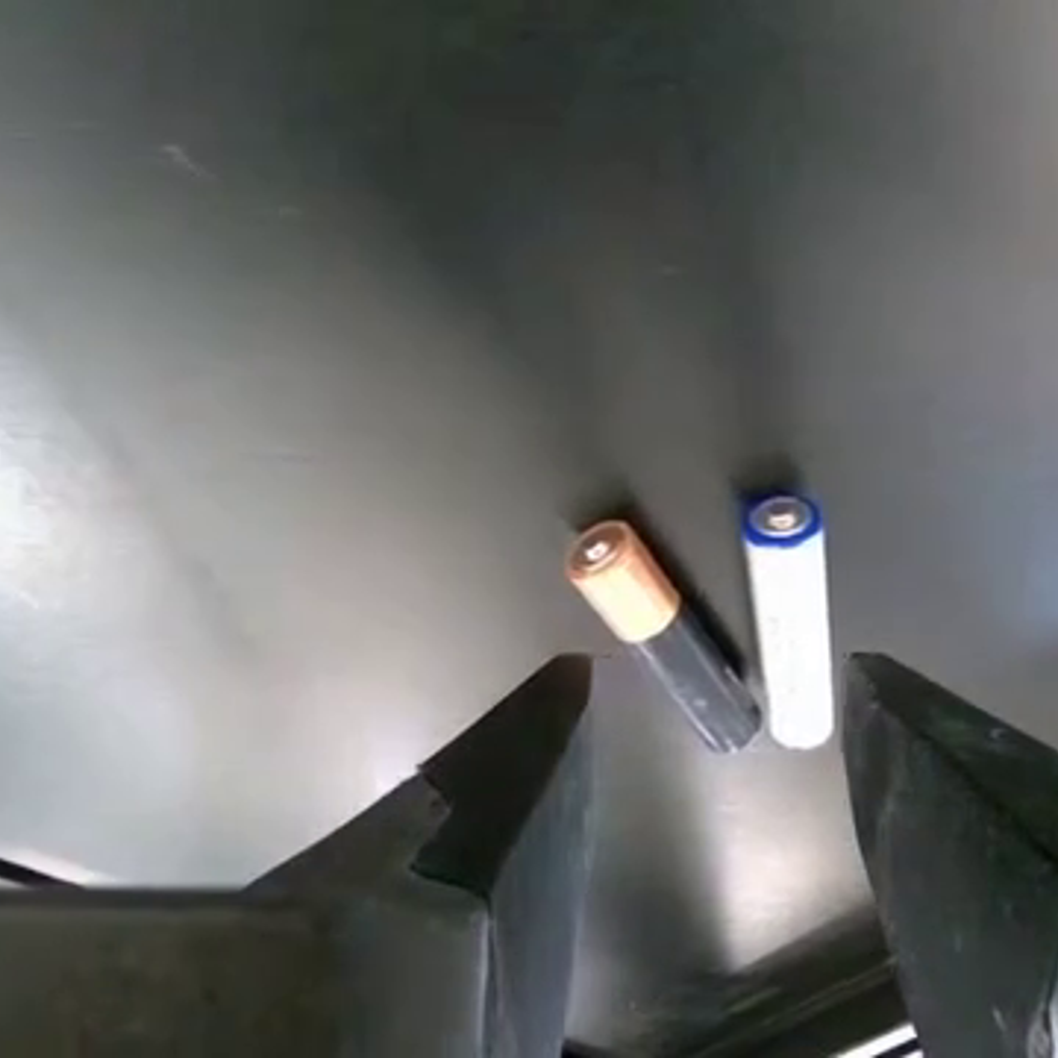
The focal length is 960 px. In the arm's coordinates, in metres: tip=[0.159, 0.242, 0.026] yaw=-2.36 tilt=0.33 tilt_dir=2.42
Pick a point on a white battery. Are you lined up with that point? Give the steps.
White battery: pixel (789, 615)
Where the gripper would land: (686, 538)
Offset right in the image ≈ 0.013 m
Offset up in the image ≈ -0.006 m
Image right, in the arm's axes = (cos(yaw), sin(yaw)) = (cos(-2.36), sin(-2.36)) = (-0.710, -0.704)
Image up, in the arm's axes = (-sin(yaw), cos(yaw)) = (0.704, -0.710)
Move = offset right × image right + offset up × image up = 0.013 × (-0.710, -0.704) + (-0.006) × (0.704, -0.710) = (-0.013, -0.005) m
Target = tip + move = (0.159, 0.242) + (-0.013, -0.005) = (0.146, 0.237) m
Length of the move = √((-0.013)² + (-0.005)²) = 0.014 m
Lined up (within 0.02 m)? 0.014 < 0.02, so yes
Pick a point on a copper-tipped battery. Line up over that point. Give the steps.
Copper-tipped battery: pixel (656, 630)
Where the gripper would land: (686, 538)
Offset right in the image ≈ -0.004 m
Offset up in the image ≈ -0.007 m
Image right, in the arm's axes = (cos(yaw), sin(yaw)) = (cos(-2.36), sin(-2.36)) = (-0.710, -0.704)
Image up, in the arm's axes = (-sin(yaw), cos(yaw)) = (0.704, -0.710)
Move = offset right × image right + offset up × image up = -0.004 × (-0.710, -0.704) + (-0.007) × (0.704, -0.710) = (-0.002, 0.008) m
Target = tip + move = (0.159, 0.242) + (-0.002, 0.008) = (0.157, 0.250) m
Length of the move = √((-0.002)² + 0.008²) = 0.008 m
Lined up already (within 0.02 m)? 0.008 < 0.02, so yes
